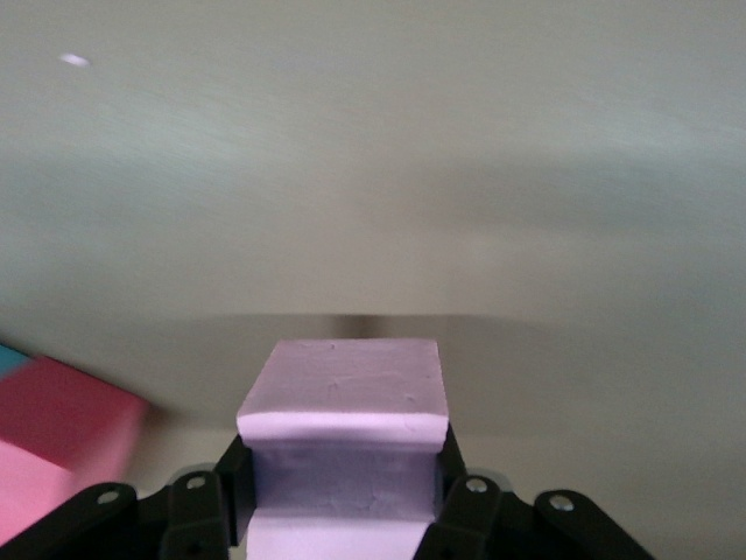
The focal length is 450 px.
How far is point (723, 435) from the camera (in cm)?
23.9
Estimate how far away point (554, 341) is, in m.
0.229
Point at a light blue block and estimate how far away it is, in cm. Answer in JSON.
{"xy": [12, 358], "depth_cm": 23.9}
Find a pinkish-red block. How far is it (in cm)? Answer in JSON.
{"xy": [68, 425], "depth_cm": 21.1}
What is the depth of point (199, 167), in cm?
21.5
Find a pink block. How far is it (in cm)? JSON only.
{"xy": [343, 419], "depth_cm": 13.0}
